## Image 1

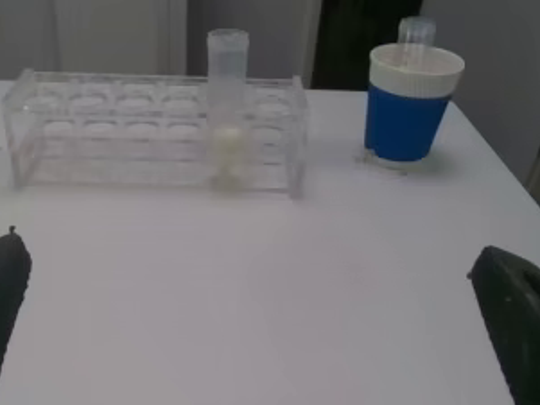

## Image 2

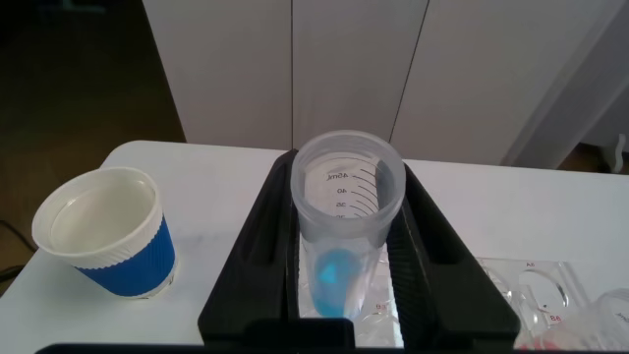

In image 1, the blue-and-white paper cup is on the right.
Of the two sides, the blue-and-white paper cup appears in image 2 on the left.
